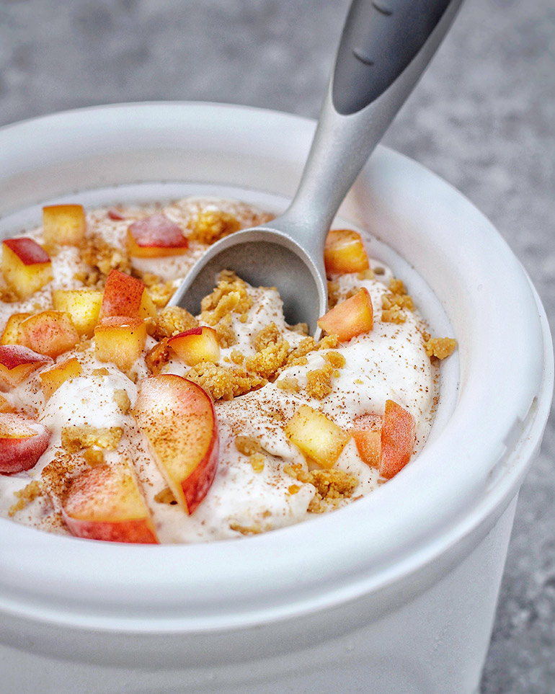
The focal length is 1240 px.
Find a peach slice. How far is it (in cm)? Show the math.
Location: (179, 435)
Endpoints: (163, 373), (200, 501)
Size in the image = √((200 − 163)² + (501 − 373)²) = 133 px
Real size ≈ 3.9 cm
Depth = focal length × real size / size in the image = 1240 × 3.9 / 133 = 36.4 cm
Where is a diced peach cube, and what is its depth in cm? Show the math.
Location: (108, 506)
Endpoints: (69, 485), (157, 539)
Size in the image = √((157 − 69)² + (539 − 485)²) = 103 px
Real size ≈ 2.9 cm
Depth = focal length × real size / size in the image = 1240 × 2.9 / 103 = 34.9 cm
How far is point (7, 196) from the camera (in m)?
0.454
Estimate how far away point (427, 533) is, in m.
0.329
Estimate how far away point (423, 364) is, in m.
0.401
